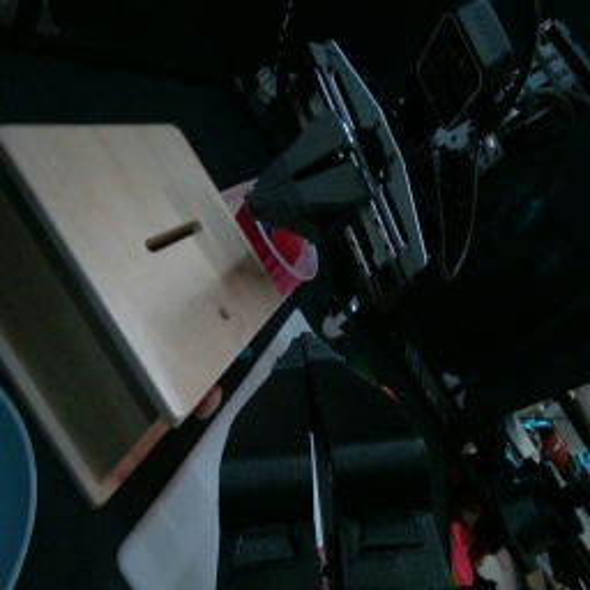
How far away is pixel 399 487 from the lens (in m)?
0.07

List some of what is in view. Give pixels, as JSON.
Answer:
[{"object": "wooden box", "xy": [139, 256]}]

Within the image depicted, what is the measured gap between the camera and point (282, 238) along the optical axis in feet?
1.26
